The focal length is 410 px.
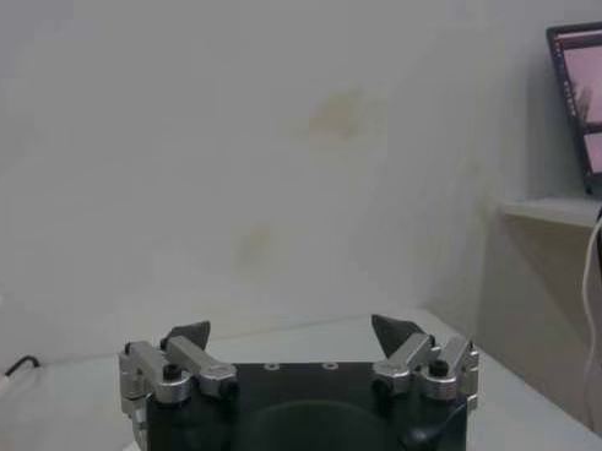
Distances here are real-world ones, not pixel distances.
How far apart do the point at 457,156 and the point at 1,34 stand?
2.242 ft

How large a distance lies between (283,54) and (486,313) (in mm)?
528

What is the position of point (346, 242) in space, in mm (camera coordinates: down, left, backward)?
(26, -70, -640)

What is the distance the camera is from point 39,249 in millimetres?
563

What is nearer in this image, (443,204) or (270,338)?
(270,338)

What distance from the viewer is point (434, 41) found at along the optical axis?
2.059 feet

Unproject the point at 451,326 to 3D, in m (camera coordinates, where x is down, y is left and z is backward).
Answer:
(0.168, -0.249, -0.686)

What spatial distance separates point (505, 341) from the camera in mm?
706

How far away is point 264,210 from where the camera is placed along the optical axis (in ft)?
2.01

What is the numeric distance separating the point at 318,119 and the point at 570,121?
35.8 cm

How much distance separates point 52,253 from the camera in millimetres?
566

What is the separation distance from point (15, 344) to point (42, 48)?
43.3 centimetres

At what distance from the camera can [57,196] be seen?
558 millimetres

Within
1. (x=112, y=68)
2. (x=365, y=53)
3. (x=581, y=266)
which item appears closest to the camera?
(x=112, y=68)

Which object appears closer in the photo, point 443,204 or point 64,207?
point 64,207

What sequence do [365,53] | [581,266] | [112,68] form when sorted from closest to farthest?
[112,68] → [365,53] → [581,266]

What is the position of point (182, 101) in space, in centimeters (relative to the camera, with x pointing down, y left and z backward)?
(-17.9, 17.2, -57.3)

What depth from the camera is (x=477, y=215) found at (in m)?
0.67

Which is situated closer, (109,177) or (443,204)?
(109,177)

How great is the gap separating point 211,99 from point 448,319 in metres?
0.51

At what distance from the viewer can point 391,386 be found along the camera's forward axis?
148 millimetres

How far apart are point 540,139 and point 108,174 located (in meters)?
0.68

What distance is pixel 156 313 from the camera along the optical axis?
0.60 meters
